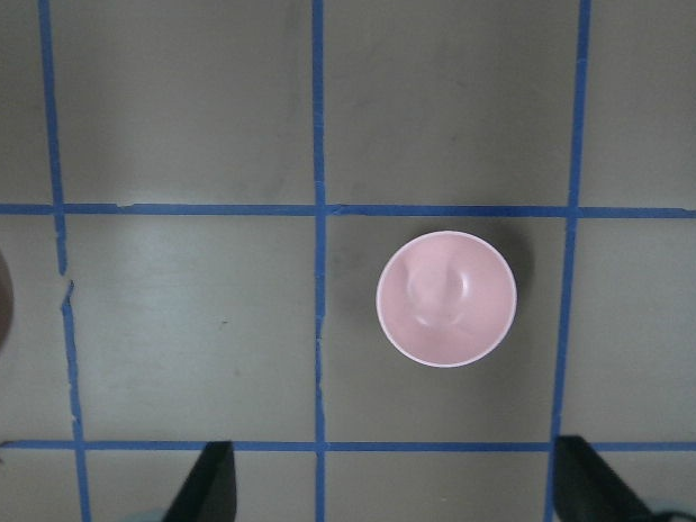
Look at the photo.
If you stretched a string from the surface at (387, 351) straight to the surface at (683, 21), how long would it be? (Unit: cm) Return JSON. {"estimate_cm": 39.9}
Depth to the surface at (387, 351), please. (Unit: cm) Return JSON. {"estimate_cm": 51.1}
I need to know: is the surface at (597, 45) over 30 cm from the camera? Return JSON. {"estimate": true}
